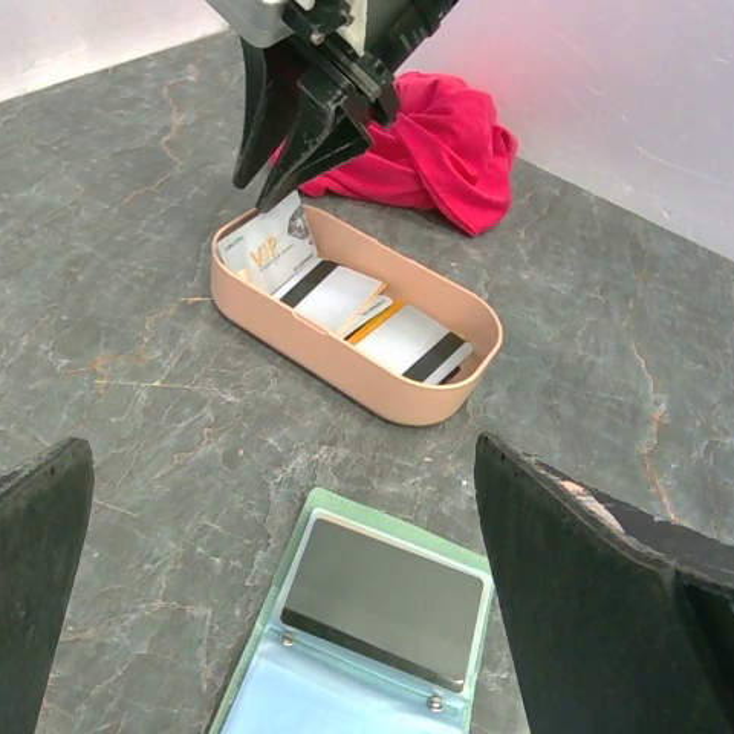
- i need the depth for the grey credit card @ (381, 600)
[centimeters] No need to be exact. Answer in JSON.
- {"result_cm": 31}
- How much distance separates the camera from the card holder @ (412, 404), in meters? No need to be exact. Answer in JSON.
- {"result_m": 0.38}
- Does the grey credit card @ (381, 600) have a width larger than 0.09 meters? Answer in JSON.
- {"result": false}
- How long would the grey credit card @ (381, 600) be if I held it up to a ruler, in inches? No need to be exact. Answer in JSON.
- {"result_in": 3}
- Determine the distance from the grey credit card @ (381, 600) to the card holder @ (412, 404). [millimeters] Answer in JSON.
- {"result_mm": 116}
